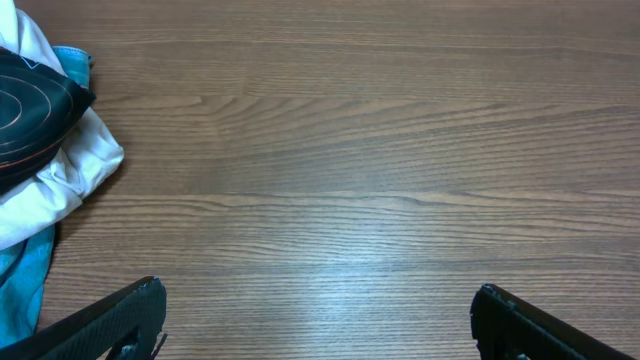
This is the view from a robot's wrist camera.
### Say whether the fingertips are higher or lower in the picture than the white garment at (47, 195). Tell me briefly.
The fingertips are lower in the picture.

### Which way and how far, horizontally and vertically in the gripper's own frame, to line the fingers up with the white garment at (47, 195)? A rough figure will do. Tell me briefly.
You'd move 21cm to the left and 5cm down.

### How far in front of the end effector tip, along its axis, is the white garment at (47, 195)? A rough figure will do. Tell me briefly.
15cm or so.

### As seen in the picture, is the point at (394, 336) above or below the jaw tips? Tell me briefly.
In the picture, the point at (394, 336) is below the jaw tips.

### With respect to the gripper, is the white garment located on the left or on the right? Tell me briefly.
Going by the photo, left.

